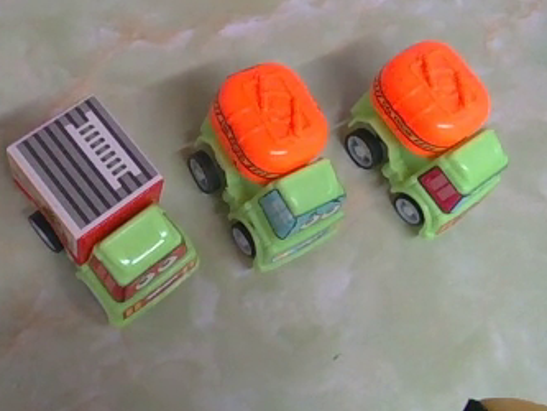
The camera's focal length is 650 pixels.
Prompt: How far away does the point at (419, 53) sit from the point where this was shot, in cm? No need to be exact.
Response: ~18 cm

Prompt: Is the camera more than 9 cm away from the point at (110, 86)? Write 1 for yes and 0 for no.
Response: 1

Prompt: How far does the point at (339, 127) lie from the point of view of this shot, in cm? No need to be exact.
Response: ~21 cm

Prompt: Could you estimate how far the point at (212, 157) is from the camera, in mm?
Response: ~182 mm

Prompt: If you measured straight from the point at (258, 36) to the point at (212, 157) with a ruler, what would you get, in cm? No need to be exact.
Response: ~6 cm

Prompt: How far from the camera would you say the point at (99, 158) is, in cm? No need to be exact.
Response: ~15 cm

